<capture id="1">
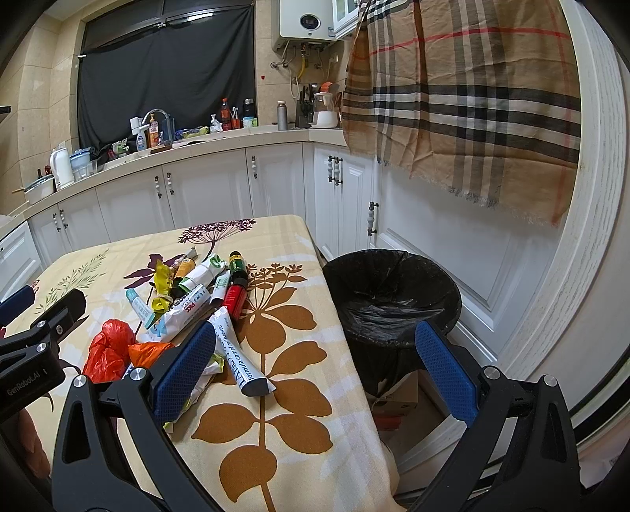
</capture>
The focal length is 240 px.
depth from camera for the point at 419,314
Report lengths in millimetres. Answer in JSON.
{"result_mm": 446}
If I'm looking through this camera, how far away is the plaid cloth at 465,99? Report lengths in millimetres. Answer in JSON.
{"result_mm": 294}
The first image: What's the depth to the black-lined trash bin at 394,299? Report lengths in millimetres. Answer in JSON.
{"result_mm": 536}
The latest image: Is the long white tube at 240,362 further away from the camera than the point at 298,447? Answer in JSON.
{"result": true}
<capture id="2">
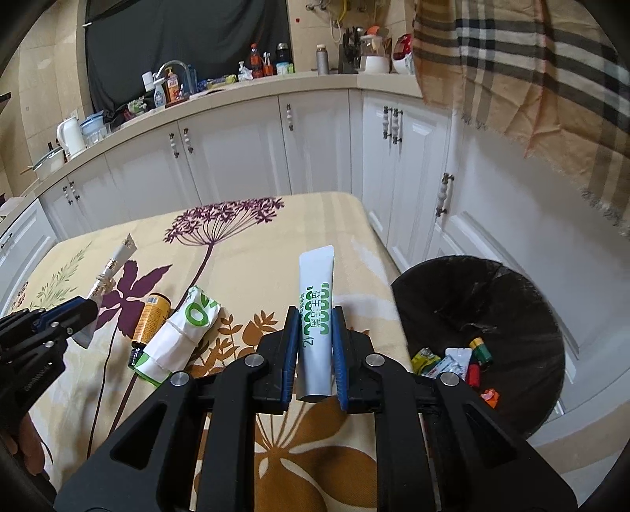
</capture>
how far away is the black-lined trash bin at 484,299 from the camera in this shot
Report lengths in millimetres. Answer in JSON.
{"result_mm": 314}
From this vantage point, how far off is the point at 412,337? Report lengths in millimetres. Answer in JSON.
{"result_mm": 304}
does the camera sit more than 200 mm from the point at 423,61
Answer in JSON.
{"result": true}
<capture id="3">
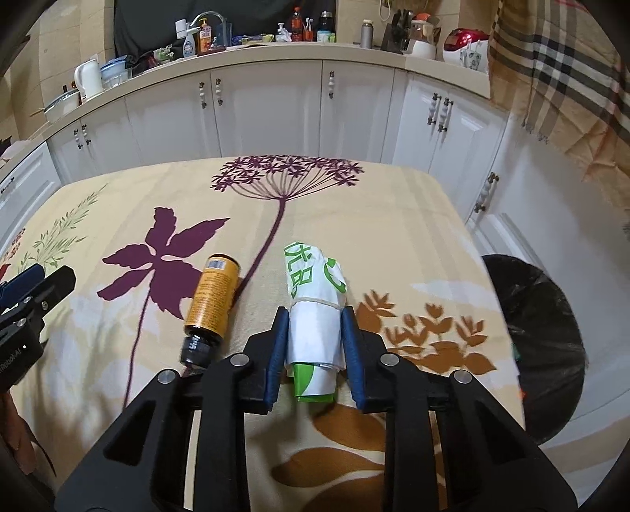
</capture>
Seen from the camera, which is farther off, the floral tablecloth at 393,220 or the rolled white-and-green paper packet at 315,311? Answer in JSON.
{"result": "floral tablecloth"}
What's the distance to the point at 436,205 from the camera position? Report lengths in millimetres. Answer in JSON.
{"result_mm": 225}
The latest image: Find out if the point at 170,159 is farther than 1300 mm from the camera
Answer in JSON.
{"result": false}
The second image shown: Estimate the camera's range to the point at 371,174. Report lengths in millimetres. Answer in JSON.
{"result_mm": 1019}
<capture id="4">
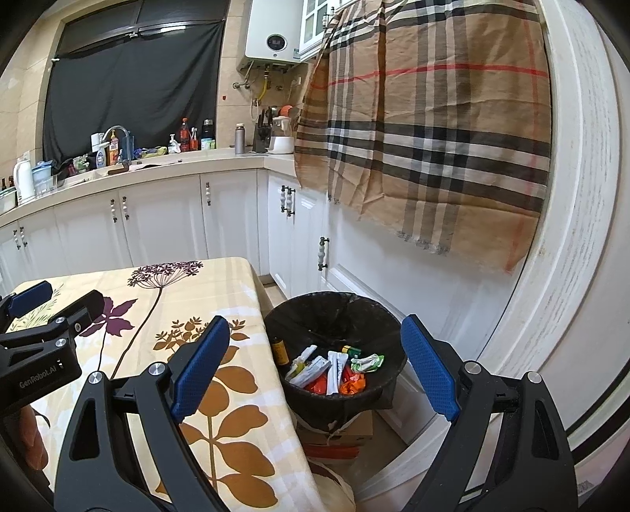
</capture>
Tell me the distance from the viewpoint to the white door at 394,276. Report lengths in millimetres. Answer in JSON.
{"result_mm": 543}
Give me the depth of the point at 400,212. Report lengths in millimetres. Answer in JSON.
{"result_mm": 427}
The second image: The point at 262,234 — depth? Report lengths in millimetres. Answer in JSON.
{"result_mm": 265}
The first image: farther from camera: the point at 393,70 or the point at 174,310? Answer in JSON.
{"result": "point at 393,70"}
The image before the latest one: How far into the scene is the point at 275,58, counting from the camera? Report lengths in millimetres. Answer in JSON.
{"result_mm": 669}
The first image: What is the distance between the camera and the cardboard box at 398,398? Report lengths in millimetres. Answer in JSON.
{"result_mm": 467}
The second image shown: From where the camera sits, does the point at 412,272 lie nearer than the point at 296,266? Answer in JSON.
{"result": false}
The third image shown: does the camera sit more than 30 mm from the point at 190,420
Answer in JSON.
{"result": true}
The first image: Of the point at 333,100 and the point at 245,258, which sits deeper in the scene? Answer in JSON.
{"result": "point at 333,100"}
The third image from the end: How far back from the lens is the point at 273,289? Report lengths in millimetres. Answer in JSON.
{"result_mm": 203}
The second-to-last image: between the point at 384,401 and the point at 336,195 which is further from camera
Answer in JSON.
{"result": "point at 336,195"}
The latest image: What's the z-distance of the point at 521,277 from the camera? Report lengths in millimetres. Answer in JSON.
{"result_mm": 276}
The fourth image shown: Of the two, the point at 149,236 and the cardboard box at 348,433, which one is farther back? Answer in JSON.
{"result": "point at 149,236"}
